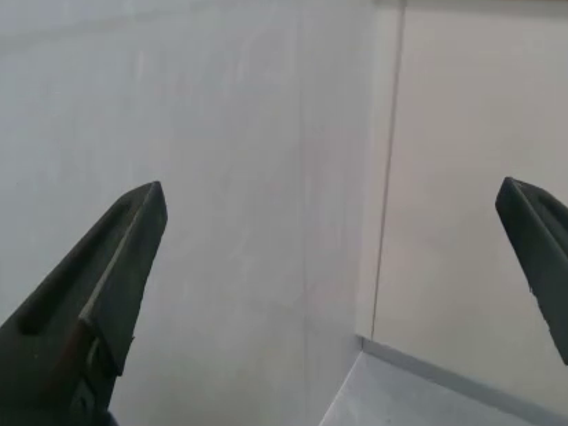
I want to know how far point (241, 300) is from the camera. Around 48.1 cm.
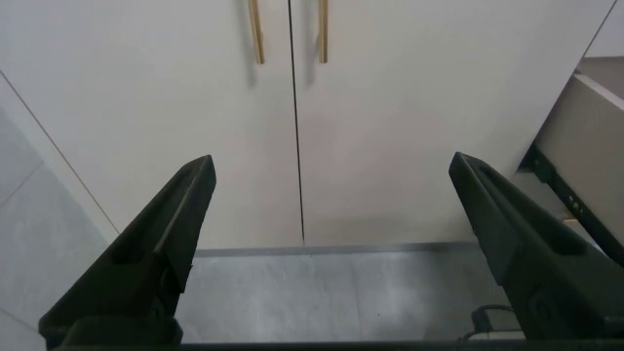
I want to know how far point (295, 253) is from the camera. Around 76.6 cm.
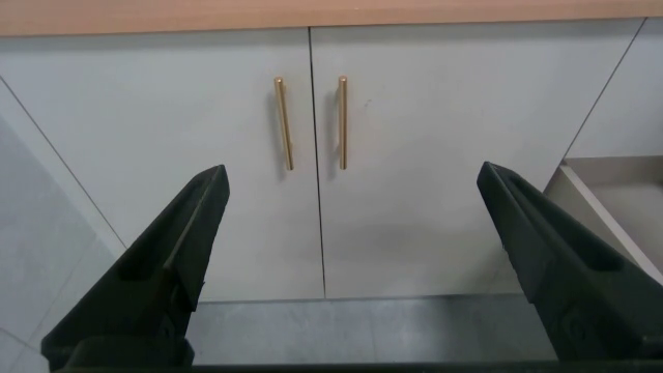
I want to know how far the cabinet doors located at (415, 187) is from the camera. Around 61.0 cm.
